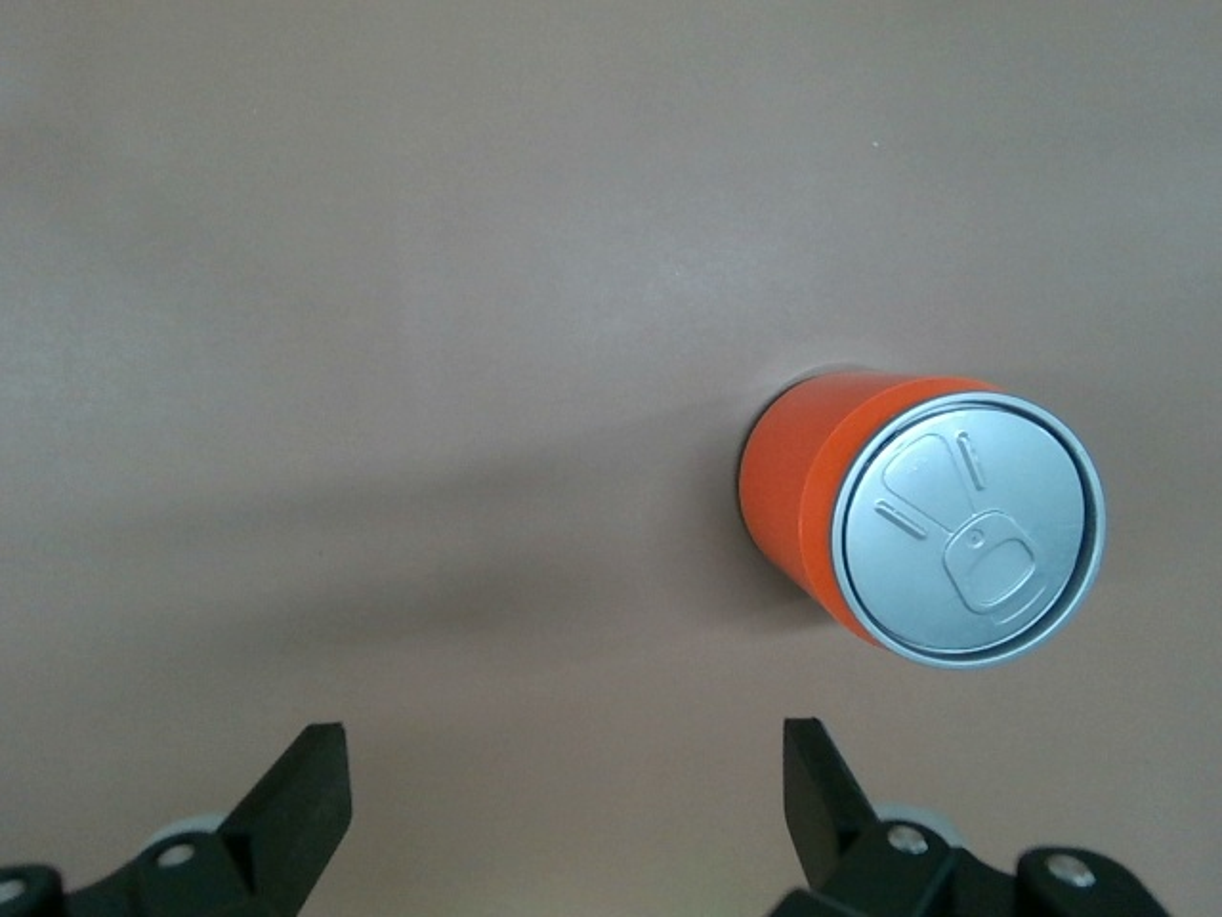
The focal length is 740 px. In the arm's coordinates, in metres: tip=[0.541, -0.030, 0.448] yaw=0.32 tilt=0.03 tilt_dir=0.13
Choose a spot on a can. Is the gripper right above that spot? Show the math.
Can: at (930, 505)
Where the gripper would land: (579, 466)
Error right in the image ≈ 0.206 m
Error up in the image ≈ 0.000 m
Image right, in the arm's axes = (cos(yaw), sin(yaw)) = (cos(0.32), sin(0.32)) = (0.949, 0.315)
Image up, in the arm's axes = (-sin(yaw), cos(yaw)) = (-0.315, 0.949)
Move = error right · image right + error up · image up = 0.206 · (0.949, 0.315) + 0.000 · (-0.315, 0.949) = (0.195, 0.065) m
Goal = tip + move = (0.541, -0.030) + (0.195, 0.065) = (0.736, 0.035) m
Distance to move = √(0.195² + 0.065²) = 0.206 m
Lined up (within 0.02 m)? 0.206 ≥ 0.02, so no
